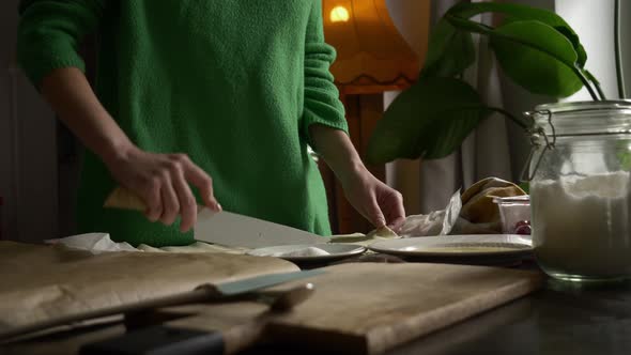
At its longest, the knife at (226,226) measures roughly 0.31 metres.
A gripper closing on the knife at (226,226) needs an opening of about 0.05 metres.
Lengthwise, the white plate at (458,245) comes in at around 0.22 metres.
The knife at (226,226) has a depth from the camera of 1.60 metres.
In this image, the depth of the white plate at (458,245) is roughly 1.55 metres.
